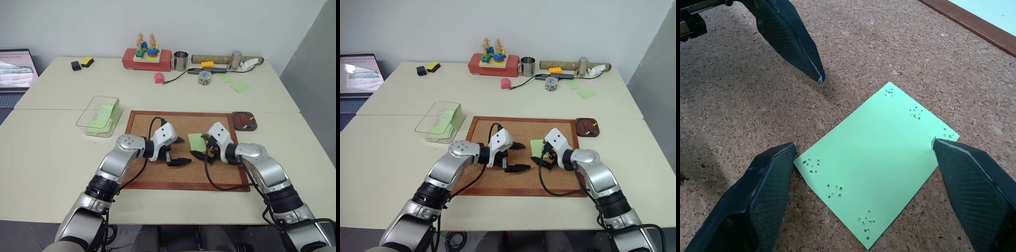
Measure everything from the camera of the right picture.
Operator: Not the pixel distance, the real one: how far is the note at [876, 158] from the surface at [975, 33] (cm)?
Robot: 13.3 cm.
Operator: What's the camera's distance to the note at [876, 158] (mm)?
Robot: 102 mm.
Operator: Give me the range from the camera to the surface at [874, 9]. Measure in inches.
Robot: 6.9 in.
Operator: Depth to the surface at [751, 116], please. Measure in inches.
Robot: 4.6 in.
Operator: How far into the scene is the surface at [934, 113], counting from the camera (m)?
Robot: 0.117 m.
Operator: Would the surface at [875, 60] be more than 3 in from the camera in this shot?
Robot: Yes.
